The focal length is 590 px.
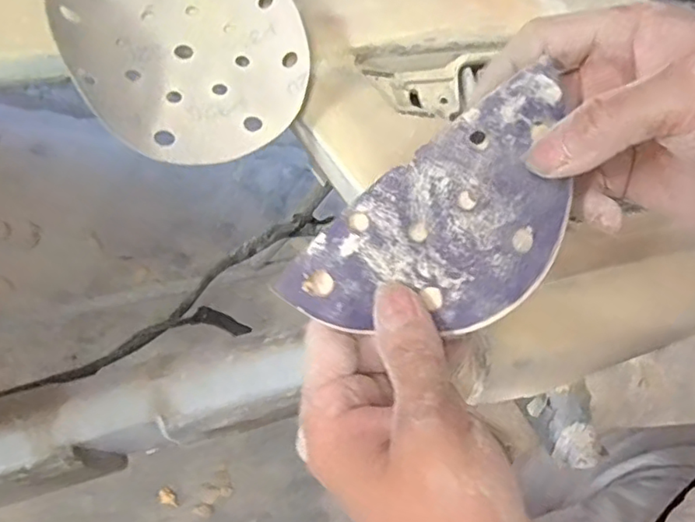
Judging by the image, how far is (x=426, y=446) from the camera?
0.195 meters

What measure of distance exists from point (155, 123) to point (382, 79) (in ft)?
0.476

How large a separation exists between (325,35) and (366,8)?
3.7cm

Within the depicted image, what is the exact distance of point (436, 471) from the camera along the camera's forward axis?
192 millimetres

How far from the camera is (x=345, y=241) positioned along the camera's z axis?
0.232 m

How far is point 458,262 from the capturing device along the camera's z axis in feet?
0.759

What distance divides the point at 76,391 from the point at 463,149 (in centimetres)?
21.4

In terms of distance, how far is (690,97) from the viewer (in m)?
0.198

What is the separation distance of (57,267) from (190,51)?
125.1 centimetres

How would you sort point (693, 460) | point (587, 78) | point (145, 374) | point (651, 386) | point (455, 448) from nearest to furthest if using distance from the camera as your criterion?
point (455, 448) → point (587, 78) → point (145, 374) → point (693, 460) → point (651, 386)

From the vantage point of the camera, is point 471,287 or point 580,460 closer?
point 471,287

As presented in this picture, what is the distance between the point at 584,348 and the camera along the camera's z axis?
357 millimetres

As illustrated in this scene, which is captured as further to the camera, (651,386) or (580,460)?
(651,386)

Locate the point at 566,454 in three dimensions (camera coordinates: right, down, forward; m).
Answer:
(0.157, 0.138, 0.410)

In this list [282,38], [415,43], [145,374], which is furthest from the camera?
[415,43]

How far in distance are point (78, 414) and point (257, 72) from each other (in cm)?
19.8

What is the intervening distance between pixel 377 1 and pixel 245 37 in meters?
0.092

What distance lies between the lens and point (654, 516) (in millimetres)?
416

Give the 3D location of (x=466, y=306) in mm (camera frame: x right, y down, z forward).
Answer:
(48, 18, 233)

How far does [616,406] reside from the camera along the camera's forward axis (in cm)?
128.0

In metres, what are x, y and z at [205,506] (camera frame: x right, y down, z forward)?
(-0.298, 0.519, 1.275)

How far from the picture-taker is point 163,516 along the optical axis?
1273 millimetres

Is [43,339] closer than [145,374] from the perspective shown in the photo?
No
